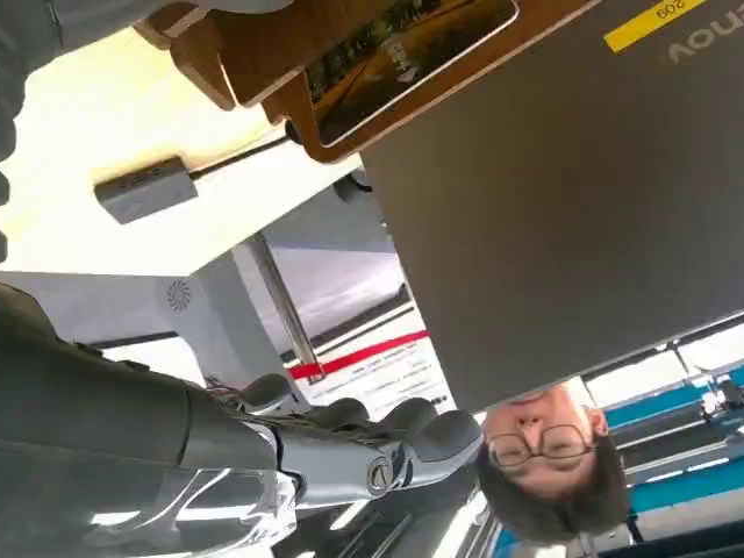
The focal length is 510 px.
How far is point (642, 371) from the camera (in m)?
5.311
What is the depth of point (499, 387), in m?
0.253
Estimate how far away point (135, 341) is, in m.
3.520
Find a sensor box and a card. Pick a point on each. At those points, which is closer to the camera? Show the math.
Sensor box: at (144, 190), depth: about 39.1 cm
Card: at (401, 52), depth: about 13.4 cm
Compare the depths: 13.4 < 39.1
Answer: card
